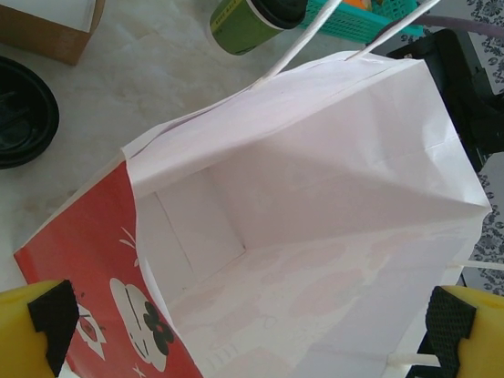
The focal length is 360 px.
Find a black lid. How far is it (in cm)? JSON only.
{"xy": [11, 110], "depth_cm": 29.3}
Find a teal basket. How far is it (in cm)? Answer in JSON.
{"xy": [353, 24], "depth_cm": 59.1}
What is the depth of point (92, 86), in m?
0.36
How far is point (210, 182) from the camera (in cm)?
40.9
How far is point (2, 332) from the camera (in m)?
0.07
